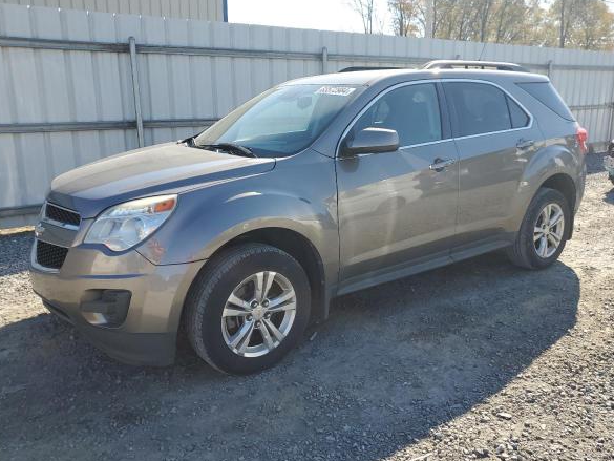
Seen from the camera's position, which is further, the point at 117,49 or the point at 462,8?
the point at 462,8

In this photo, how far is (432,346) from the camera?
3.72m

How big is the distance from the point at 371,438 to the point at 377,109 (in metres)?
2.26

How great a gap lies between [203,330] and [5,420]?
1144mm

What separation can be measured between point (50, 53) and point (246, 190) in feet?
15.6

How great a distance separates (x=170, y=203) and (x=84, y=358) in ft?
4.41

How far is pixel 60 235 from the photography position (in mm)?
3136

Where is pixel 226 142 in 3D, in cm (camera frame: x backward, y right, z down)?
(-403, -61, -66)

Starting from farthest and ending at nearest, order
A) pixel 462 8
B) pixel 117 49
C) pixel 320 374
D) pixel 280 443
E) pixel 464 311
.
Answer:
pixel 462 8 → pixel 117 49 → pixel 464 311 → pixel 320 374 → pixel 280 443

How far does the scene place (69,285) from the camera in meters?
3.00

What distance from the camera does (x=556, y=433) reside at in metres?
2.75

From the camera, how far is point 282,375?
3364mm

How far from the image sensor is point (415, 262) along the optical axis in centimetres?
414

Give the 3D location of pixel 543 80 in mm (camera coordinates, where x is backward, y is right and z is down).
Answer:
(-5165, 2283, -1451)

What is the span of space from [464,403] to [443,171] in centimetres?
179

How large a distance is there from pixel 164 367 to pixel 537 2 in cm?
5254

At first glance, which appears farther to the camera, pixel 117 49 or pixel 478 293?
pixel 117 49

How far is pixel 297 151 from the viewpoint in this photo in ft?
11.6

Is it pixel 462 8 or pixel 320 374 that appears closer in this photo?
pixel 320 374

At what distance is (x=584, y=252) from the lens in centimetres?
580

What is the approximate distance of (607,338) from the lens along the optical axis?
12.4ft

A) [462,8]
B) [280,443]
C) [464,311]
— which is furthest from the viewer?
[462,8]

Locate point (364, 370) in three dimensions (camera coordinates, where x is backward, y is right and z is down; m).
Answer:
(-3.42, 0.37, 0.89)
